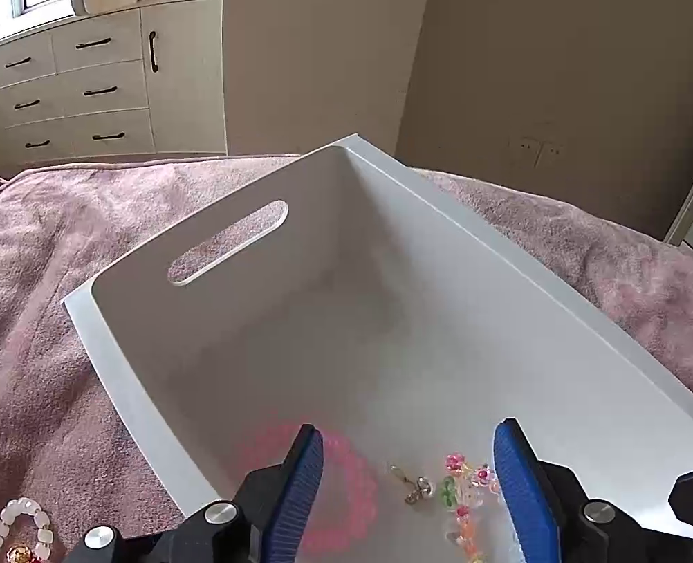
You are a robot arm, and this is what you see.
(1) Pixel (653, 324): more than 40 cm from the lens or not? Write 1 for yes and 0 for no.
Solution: 0
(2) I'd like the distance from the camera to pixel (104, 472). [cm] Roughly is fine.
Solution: 20
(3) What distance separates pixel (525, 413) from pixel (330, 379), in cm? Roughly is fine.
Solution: 12
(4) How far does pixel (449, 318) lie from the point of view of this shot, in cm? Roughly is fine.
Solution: 24
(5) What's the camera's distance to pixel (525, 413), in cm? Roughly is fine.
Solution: 23
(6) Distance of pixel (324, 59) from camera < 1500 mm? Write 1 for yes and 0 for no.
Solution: 1
